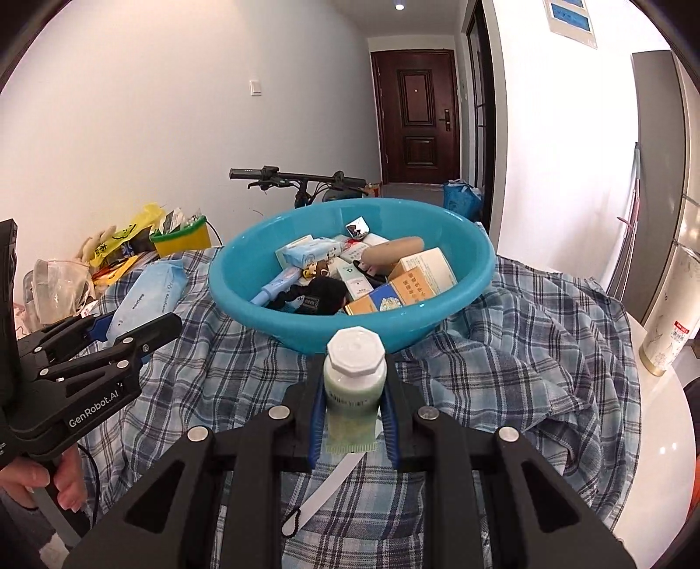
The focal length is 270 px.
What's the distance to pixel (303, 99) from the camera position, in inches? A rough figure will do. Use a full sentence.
Pixel (303, 99) has a depth from the camera of 59 in.
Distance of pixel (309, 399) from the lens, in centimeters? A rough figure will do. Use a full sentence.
From the viewpoint of this photo, pixel (309, 399) is 8 cm away.
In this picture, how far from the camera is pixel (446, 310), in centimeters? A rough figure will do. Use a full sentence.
Pixel (446, 310) is at a depth of 20 cm.
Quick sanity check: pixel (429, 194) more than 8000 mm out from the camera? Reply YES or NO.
NO
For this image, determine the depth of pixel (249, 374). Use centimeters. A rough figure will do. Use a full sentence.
Relative to the camera, pixel (249, 374) sits at a depth of 28 cm.
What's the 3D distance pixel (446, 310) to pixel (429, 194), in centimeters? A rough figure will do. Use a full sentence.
Taking depth into account, pixel (446, 310) and pixel (429, 194) are 360 cm apart.
